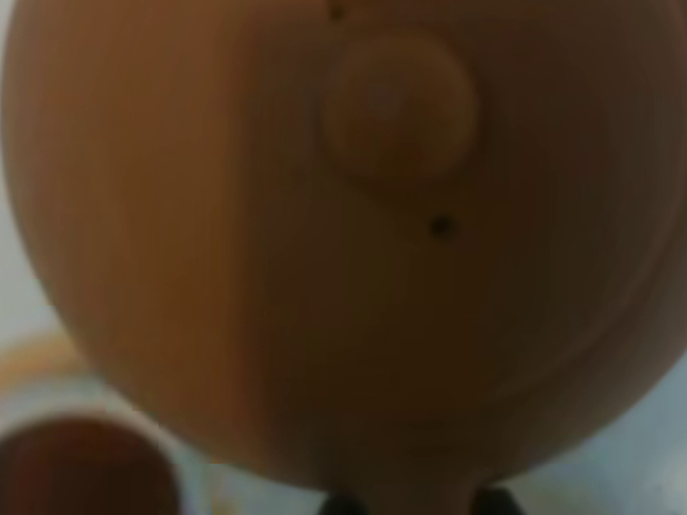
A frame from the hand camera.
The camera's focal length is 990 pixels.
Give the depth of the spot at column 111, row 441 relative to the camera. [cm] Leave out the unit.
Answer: 21.9
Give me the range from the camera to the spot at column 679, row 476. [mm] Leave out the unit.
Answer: 300
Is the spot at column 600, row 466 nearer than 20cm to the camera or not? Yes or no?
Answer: No.
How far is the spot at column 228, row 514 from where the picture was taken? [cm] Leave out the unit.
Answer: 24.7
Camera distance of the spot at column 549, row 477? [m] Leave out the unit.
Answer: 0.281
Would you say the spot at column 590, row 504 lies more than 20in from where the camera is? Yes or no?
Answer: No.
